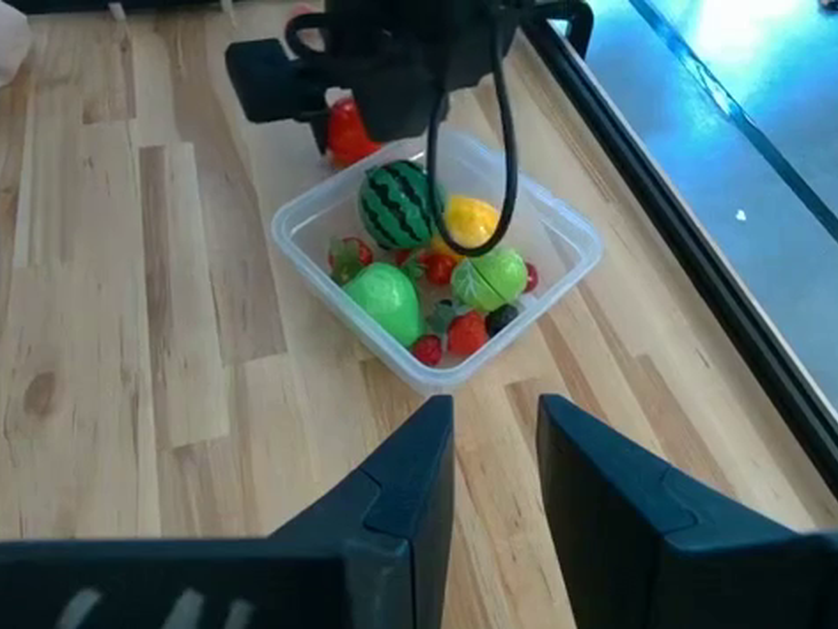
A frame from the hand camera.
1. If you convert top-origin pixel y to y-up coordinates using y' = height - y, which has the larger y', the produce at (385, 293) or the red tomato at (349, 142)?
the red tomato
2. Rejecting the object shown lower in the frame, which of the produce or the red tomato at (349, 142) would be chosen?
the red tomato
